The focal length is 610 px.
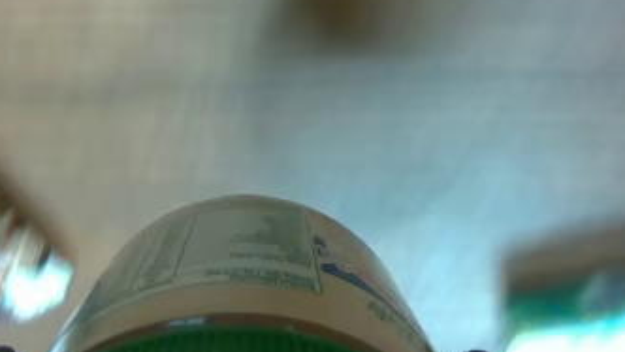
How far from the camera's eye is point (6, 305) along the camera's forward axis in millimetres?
234

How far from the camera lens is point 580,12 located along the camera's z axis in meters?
0.167

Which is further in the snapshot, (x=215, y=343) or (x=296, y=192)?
(x=296, y=192)

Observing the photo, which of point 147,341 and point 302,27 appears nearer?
point 147,341

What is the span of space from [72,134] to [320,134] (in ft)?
0.300

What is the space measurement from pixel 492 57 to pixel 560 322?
0.085 meters

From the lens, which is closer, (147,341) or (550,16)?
(147,341)

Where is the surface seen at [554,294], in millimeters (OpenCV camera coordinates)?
(78, 38, 206)

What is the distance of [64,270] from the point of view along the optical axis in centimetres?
24.5

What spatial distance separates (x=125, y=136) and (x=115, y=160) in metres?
0.012

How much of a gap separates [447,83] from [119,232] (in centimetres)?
13.4

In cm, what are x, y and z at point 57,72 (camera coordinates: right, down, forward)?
(-8.9, -3.6, 20.4)

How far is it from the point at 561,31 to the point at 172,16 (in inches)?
4.43

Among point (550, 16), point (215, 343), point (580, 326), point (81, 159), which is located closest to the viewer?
point (215, 343)

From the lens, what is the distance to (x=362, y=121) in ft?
0.633

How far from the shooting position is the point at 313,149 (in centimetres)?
20.1

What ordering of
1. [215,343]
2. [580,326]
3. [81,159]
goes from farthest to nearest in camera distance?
[81,159] → [580,326] → [215,343]

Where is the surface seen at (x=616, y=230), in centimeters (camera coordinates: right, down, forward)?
(9.3, 1.7, 19.6)

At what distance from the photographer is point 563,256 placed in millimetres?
204

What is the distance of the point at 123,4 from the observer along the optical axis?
188mm

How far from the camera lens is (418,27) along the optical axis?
0.176 metres

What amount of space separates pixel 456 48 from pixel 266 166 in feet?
0.237

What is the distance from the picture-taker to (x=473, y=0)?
170 mm
